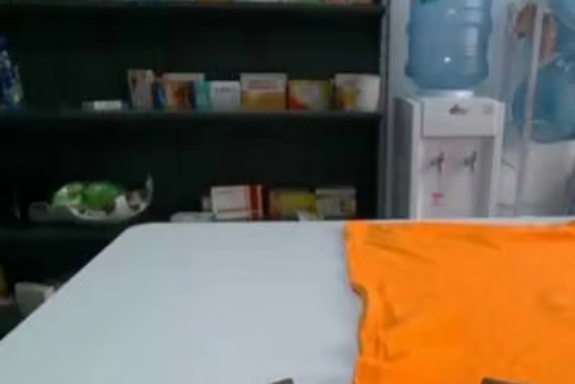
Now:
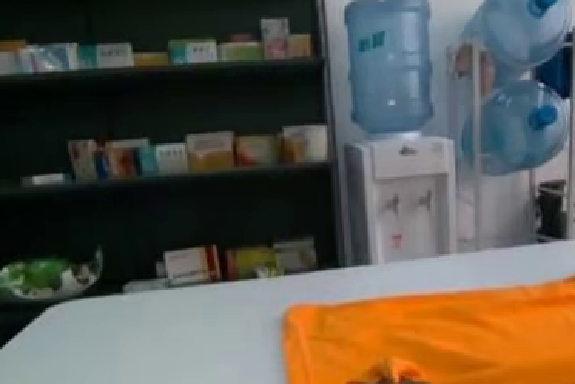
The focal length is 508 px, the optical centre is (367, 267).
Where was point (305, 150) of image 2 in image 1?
[356, 99]
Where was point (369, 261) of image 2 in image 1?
[407, 215]
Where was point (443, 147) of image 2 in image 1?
[493, 109]
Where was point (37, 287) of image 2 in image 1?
[92, 209]
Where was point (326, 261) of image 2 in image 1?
[365, 211]
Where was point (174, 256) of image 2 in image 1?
[220, 192]
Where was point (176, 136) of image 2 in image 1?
[231, 74]
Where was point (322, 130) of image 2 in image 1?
[375, 81]
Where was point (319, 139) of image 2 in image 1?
[371, 89]
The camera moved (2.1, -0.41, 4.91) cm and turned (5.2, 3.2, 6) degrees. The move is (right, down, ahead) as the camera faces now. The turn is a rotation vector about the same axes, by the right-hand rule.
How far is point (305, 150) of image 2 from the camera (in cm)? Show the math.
Same point in image 1: (356, 99)
Lens distortion: small
With the camera's turn undone = (356, 99) rotated by (-5.2, -3.2, -6) degrees = (313, 152)
Shift in x = 313 - 305 = 8 px, too small to triangulate
Depth ≈ 160.8 cm
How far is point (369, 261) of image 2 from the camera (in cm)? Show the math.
Same point in image 1: (407, 215)
Lens distortion: small
With the camera's turn undone = (407, 215) rotated by (-5.2, -3.2, -6) degrees = (375, 259)
Shift in x = 375 - 369 = 6 px, too small to triangulate
Depth ≈ 164.0 cm
